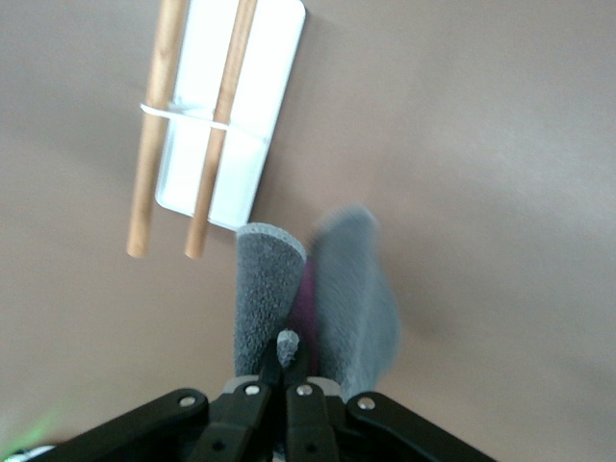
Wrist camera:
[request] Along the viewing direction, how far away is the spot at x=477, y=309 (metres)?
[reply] It's about 0.442 metres away.
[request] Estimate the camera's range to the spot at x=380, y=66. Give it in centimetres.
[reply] About 36.4 centimetres.
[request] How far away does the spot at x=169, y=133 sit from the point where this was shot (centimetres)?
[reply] The depth is 39.6 centimetres.
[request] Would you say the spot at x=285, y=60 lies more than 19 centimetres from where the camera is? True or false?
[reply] true
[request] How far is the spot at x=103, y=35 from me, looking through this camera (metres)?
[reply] The depth is 0.373 metres.
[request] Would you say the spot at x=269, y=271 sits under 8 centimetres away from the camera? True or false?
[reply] false
